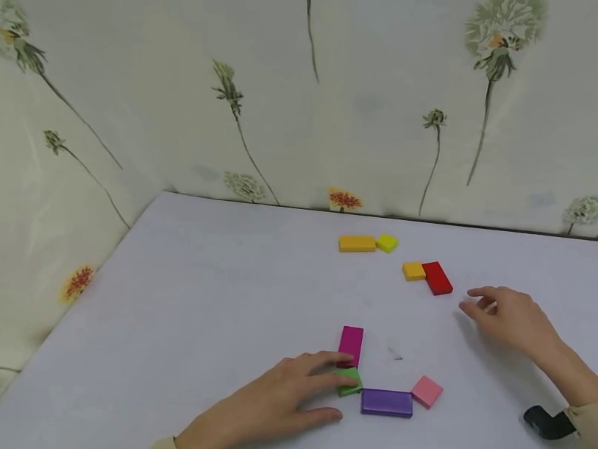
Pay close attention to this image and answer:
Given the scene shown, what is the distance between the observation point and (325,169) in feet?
1.994

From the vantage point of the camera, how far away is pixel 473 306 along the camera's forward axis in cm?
47.7

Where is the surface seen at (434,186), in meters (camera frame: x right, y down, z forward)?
(0.229, -0.072, 0.593)

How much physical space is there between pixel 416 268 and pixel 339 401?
0.253 m

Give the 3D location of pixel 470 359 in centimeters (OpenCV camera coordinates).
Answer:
(22.8, 19.9, 45.2)

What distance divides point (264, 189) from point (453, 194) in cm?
33.3

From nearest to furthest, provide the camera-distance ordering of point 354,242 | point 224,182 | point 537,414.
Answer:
point 537,414
point 354,242
point 224,182

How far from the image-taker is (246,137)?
58.2 centimetres

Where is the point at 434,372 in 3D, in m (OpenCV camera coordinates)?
(0.173, 0.212, 0.442)

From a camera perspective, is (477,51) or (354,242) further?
(354,242)

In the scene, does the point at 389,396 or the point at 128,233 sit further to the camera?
the point at 128,233

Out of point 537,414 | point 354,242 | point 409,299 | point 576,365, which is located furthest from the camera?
point 354,242

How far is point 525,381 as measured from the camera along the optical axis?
421 mm

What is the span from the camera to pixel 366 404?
428 mm

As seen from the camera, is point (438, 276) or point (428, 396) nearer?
point (428, 396)

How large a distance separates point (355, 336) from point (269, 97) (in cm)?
38.7

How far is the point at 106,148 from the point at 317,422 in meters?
0.529

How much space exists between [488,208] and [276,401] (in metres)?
0.470

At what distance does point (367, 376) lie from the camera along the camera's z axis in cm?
45.0

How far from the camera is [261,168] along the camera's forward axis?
63.1cm

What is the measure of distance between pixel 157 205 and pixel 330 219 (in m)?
0.322

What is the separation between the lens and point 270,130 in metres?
0.571

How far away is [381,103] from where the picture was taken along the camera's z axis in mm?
503
